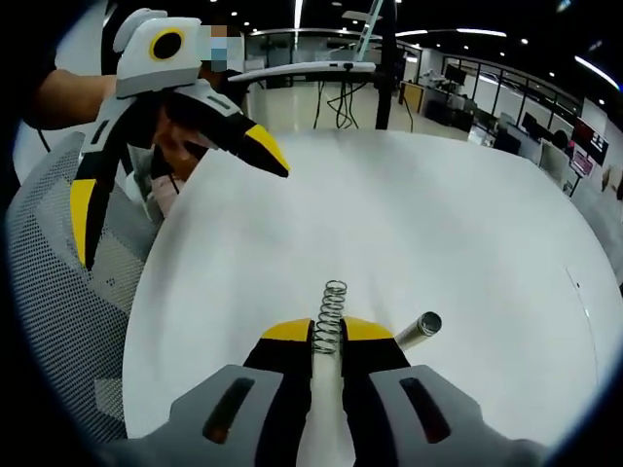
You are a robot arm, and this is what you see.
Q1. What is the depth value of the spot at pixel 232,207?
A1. The camera is 21.6 cm from the spot at pixel 232,207.

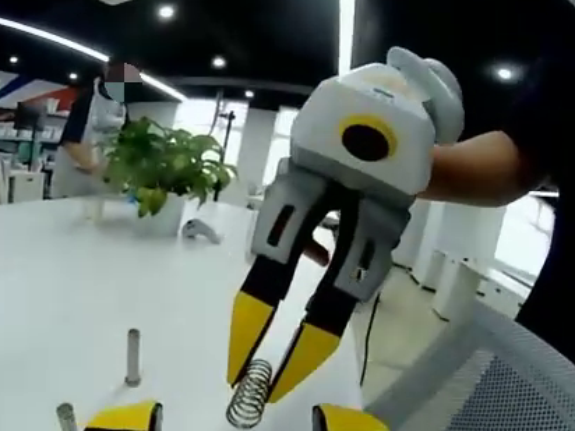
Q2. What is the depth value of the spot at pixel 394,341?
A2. The camera is 234.7 cm from the spot at pixel 394,341.

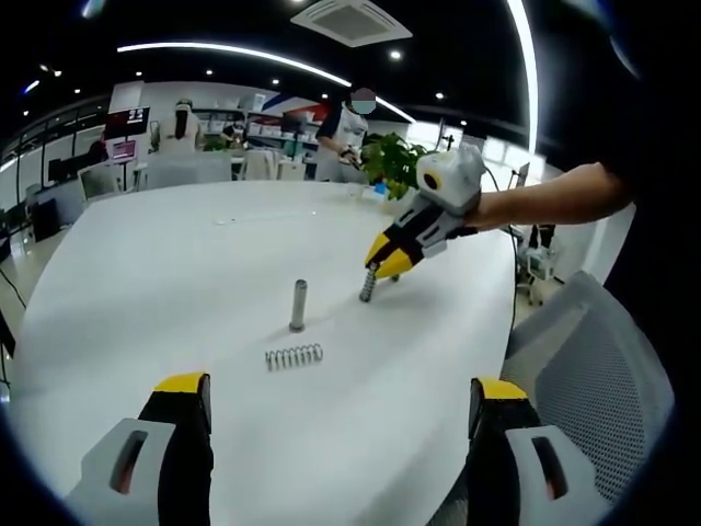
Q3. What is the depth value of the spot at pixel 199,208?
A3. The camera is 53.4 cm from the spot at pixel 199,208.

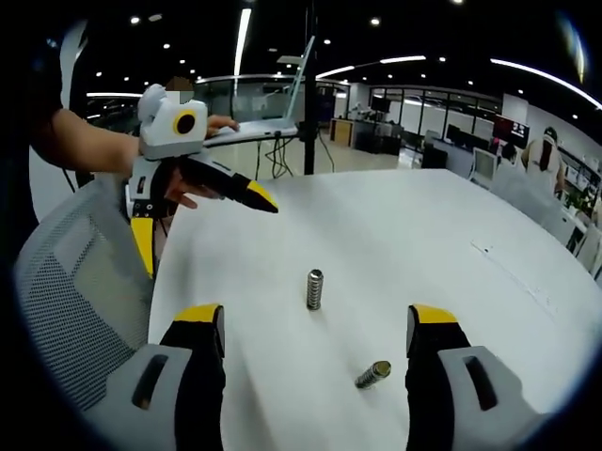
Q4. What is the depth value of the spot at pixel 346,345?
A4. The camera is 17.3 cm from the spot at pixel 346,345.

